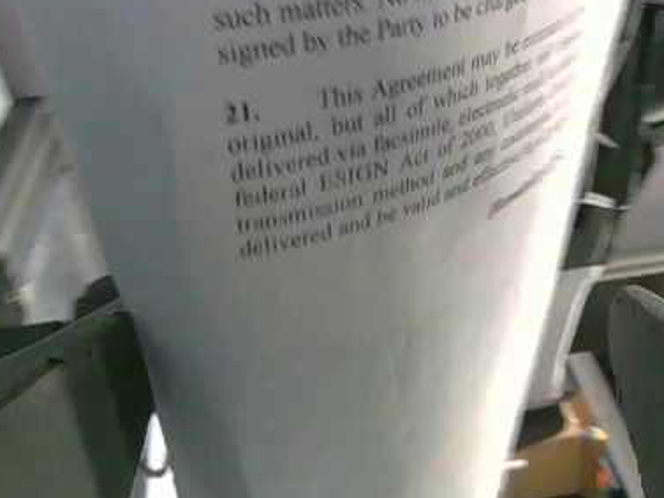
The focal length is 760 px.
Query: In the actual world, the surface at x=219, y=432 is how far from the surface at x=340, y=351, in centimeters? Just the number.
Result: 2.4
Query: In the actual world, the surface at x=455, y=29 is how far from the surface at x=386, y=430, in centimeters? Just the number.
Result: 6.4
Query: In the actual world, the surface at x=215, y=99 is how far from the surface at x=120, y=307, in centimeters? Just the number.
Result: 5.5
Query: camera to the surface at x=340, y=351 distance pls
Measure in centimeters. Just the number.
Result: 11.1
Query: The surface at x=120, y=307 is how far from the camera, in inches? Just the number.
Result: 5.2
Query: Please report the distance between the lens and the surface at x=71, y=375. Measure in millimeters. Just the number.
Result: 109
